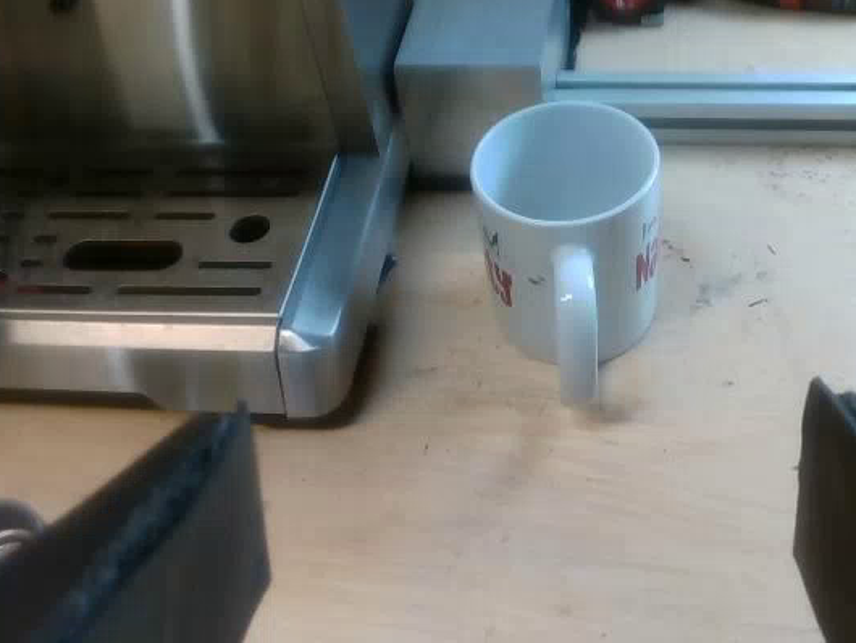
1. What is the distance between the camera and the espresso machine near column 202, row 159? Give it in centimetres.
50.6cm
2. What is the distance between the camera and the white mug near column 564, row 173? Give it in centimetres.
47.0cm
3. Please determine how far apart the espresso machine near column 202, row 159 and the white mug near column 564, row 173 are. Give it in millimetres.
187mm
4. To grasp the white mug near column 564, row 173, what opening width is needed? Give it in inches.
3.0in
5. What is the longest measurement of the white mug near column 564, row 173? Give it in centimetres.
13.6cm
